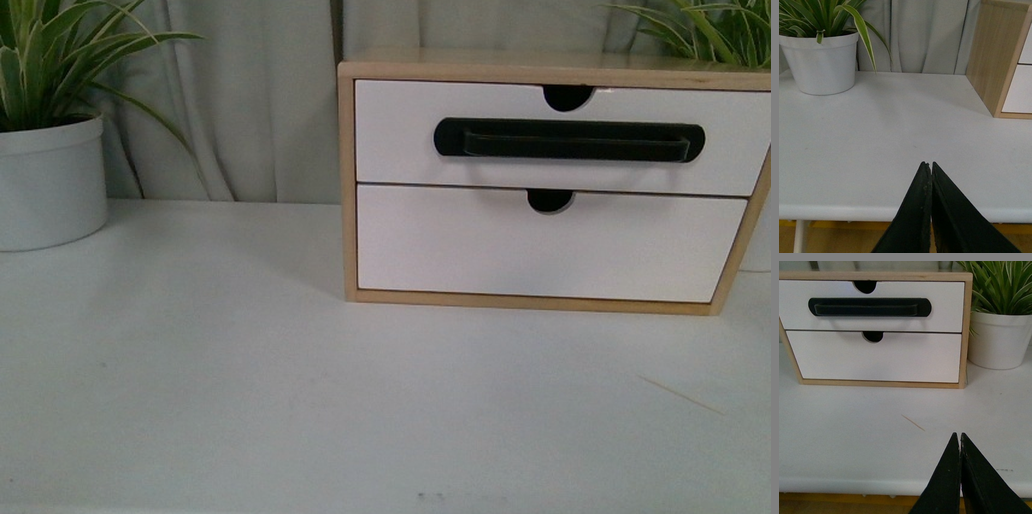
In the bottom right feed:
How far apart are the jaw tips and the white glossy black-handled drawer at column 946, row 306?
287 mm
